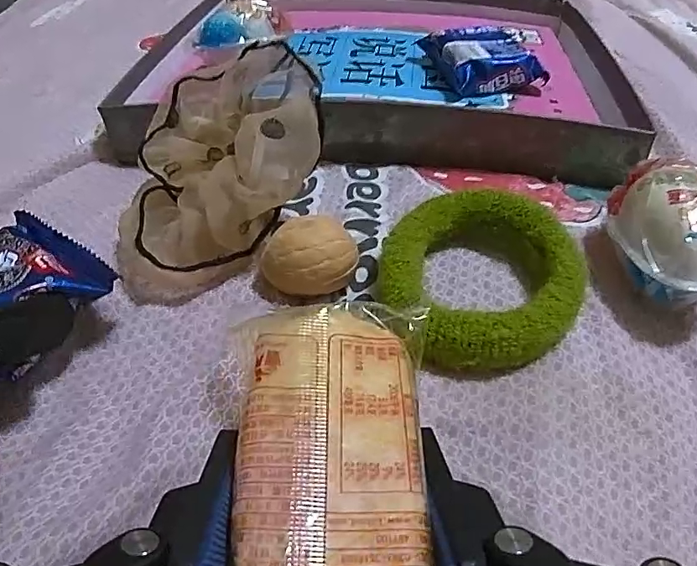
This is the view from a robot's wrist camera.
The shallow box located at column 600, row 143 is further than the cracker pack located at column 333, row 464 by how much, in cm? Format: JSON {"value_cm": 13.8}
The blue packet located at column 485, row 59 is further than point column 648, row 412 by how much, in cm? Format: JSON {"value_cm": 14.7}
Point column 647, row 381 is further than point column 354, row 453 by how much, in cm? Format: JSON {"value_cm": 5.4}
Point column 54, row 43 is further than point column 624, row 345 by how much, in cm? Format: JSON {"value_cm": 25.1}
